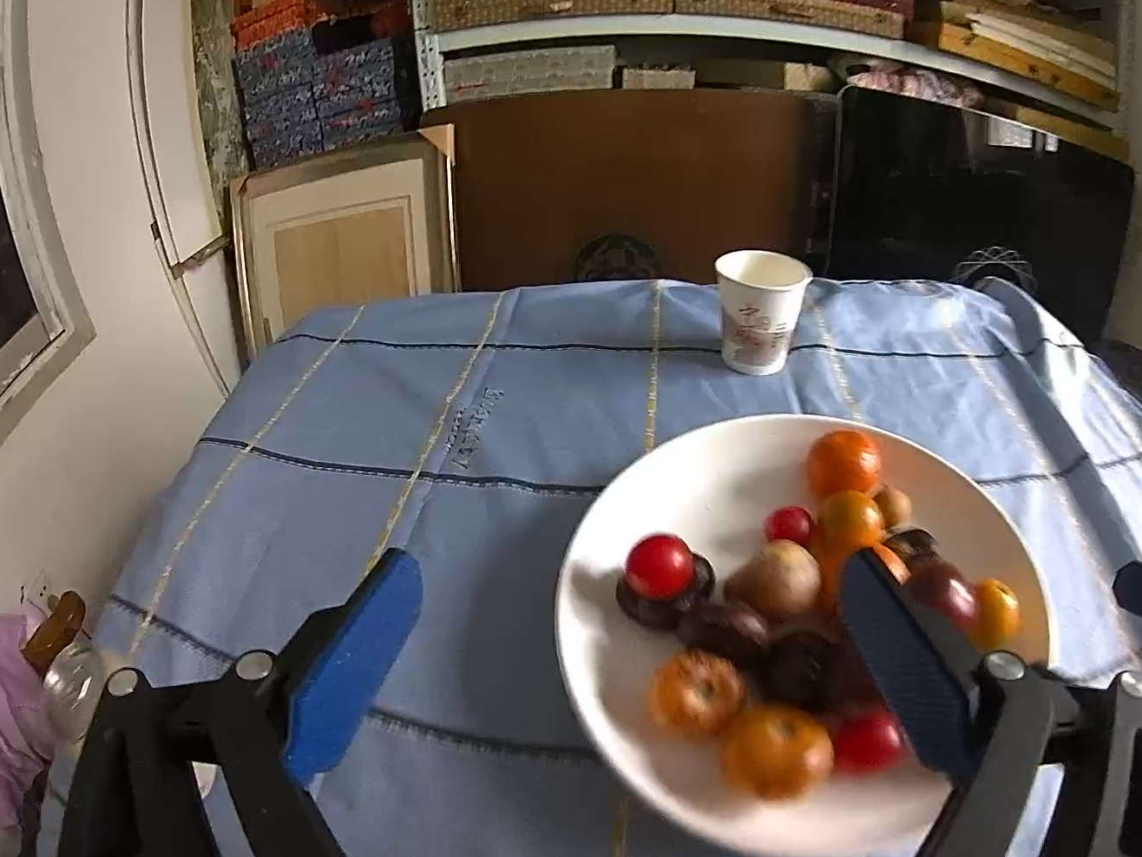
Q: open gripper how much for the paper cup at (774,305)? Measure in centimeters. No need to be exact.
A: It measures about 6 centimeters.
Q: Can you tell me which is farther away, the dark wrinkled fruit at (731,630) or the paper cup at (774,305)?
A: The farther one is the paper cup.
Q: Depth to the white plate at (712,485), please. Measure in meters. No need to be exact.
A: That's 0.31 meters.
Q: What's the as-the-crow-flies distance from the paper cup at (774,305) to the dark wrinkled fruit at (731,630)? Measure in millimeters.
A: Approximately 252 millimeters.
